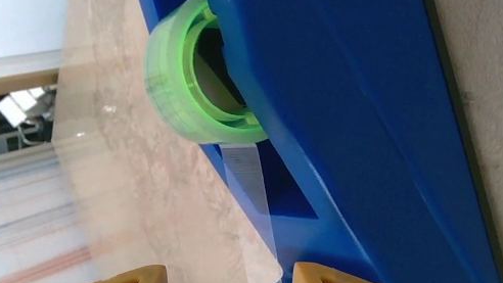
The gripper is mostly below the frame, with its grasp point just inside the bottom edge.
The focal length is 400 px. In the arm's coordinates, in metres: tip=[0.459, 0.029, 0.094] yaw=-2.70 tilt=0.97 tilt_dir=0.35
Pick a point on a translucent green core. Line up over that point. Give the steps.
Translucent green core: at (194, 78)
Spot straight below the gripper: (321, 238)
Error right in the image: about -0.023 m
Error up in the image: about 0.043 m
Image right, in the arm's axes = (cos(yaw), sin(yaw)) = (cos(-2.70), sin(-2.70)) = (-0.904, -0.427)
Image up, in the arm's axes = (-sin(yaw), cos(yaw)) = (0.427, -0.904)
Move = error right * image right + error up * image up = -0.023 * (-0.904, -0.427) + 0.043 * (0.427, -0.904) = (0.039, -0.029) m
Target = tip + move = (0.459, 0.029) + (0.039, -0.029) = (0.498, 0.000) m
Length of the move = sqrt(0.039^2 + (-0.029)^2) = 0.049 m
Already lined up (within 0.02 m)? 0.049 >= 0.02, so no
